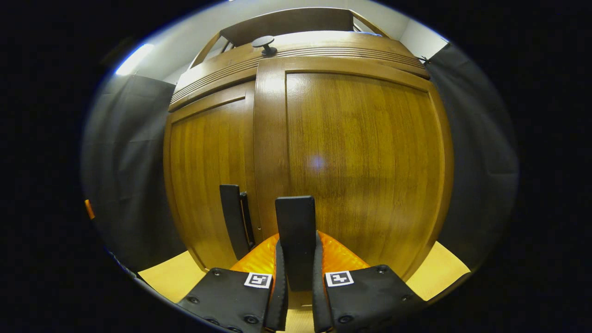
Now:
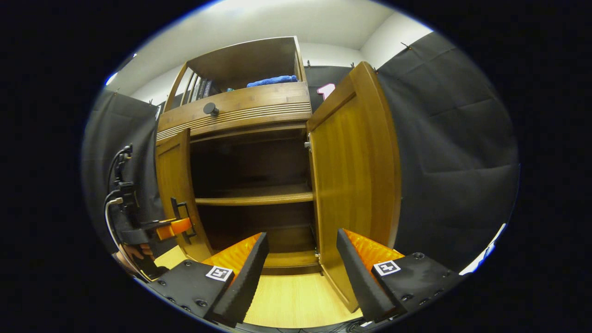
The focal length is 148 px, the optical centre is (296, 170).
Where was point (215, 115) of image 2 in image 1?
[270, 54]
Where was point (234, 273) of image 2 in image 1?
on the gripper
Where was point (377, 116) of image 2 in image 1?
moved
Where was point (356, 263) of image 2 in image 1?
on the gripper
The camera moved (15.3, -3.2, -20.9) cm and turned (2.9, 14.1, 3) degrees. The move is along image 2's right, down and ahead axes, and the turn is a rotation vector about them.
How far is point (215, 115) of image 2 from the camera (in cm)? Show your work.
In image 1: (270, 54)
Lens distortion: too large to triangulate
Estimated depth ≈ 38.9 cm
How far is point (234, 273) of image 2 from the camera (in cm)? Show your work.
In image 1: it moves with the camera, so can't triangulate
Estimated depth ≈ 6.3 cm
